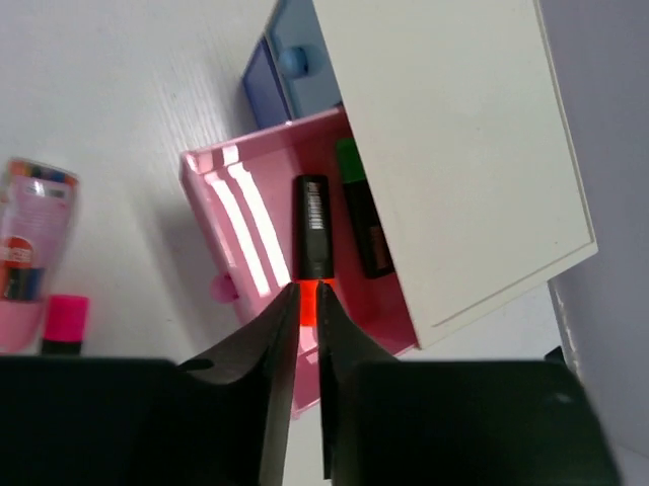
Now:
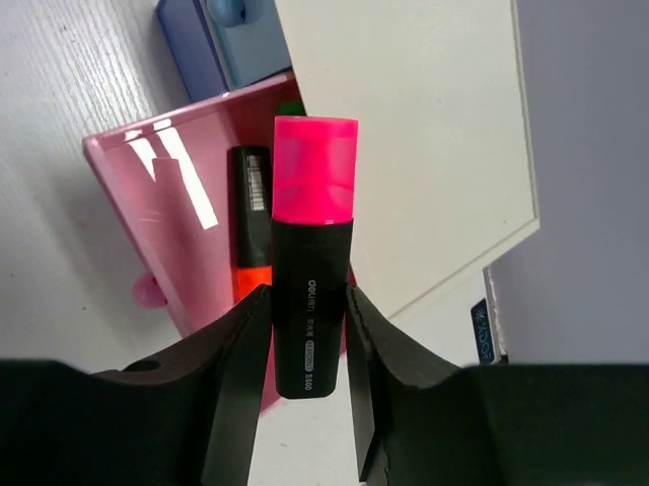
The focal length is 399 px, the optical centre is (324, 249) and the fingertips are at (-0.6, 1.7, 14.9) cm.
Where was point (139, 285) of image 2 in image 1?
[213, 284]
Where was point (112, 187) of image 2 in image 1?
[200, 196]
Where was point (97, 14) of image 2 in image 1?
[198, 84]
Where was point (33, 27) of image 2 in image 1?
[153, 96]
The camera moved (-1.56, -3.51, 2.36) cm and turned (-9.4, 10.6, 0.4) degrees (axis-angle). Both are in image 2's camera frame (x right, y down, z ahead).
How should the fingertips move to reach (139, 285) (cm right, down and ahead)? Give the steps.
Same point in image 1: (213, 284)
Lens distortion: small
Corrected for the turn = (213, 284) rotated by (9.4, -10.6, -0.4) degrees = (128, 219)
Shift in y = 219 − 285 = -66 px
Pixels from centre = 219 − 249 = -30 px
Depth = (focal length × move down − pixels from centre × move ahead) / shift = (399 × (-3.51) − (-30) × 2.36) / (-66) = (-1400.49 − (-70.8)) / (-66) = -1329.69 / (-66) = 20.1 cm
Right of the camera = (x − centre x) × depth / focal length = (139 − 324) × 20.1 / 399 = -9.3 cm
Down from the camera = (y − centre y) × depth / focal length = (285 − 249) × 20.1 / 399 = 1.8 cm
Offset = (right, down, depth) − fingertips = (-9.3, 1.8, 20.1) − (-0.6, 1.7, 14.9) = (-8.7, 0.1, 5.2) cm
Would the fingertips close on that exact spot? no
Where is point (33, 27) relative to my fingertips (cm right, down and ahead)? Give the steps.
Same point in image 1: (153, 96)
Lens distortion: small
Corrected for the turn = (153, 96) rotated by (9.4, -10.6, -0.4) degrees = (34, -6)
Shift in y = -6 − 27 = -33 px
Pixels from centre = -6 − 249 = -255 px
Depth = (focal length × move down − pixels from centre × move ahead) / shift = (399 × (-3.51) − (-255) × 2.36) / (-33) = (-1400.49 − (-601.8)) / (-33) = -798.69 / (-33) = 24.2 cm
Right of the camera ≈ -17.9 cm
Down from the camera ≈ -13.6 cm
Offset = (right, down, depth) − fingertips = (-17.9, -13.6, 24.2) − (-0.6, 1.7, 14.9) = (-17.3, -15.3, 9.3) cm
Would the fingertips close on that exact spot? no
